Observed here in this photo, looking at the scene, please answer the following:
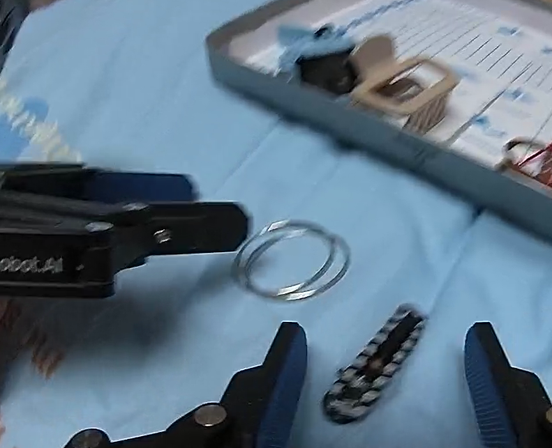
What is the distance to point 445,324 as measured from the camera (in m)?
0.144

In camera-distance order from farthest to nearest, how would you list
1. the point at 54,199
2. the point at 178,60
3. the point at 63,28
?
the point at 63,28, the point at 178,60, the point at 54,199

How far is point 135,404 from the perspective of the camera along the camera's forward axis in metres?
0.136

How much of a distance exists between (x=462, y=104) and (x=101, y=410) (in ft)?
0.810

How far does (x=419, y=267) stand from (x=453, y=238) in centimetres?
2.5

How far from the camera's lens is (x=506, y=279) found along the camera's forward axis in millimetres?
155

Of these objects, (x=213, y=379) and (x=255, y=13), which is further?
(x=255, y=13)

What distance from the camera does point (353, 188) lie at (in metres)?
0.213

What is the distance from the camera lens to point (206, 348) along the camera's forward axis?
0.154 m

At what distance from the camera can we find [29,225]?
10.8cm

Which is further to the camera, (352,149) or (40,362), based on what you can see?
(352,149)

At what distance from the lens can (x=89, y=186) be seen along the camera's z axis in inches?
7.64

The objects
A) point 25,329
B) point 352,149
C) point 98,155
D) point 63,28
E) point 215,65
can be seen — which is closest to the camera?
point 25,329

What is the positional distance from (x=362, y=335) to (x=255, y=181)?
0.373 feet

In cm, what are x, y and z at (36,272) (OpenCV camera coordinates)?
(-6.7, 1.3, 10.4)

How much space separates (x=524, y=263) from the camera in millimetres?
160

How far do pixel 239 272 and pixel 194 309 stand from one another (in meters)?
0.026

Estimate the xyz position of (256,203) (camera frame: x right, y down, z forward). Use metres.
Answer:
(-0.010, -0.010, 0.220)

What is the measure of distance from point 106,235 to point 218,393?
2.53 inches

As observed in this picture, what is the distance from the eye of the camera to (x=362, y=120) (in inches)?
8.26

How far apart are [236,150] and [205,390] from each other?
0.151 meters

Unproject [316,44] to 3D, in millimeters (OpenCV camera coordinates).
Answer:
(20, -104, 235)

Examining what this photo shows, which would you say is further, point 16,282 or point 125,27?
point 125,27
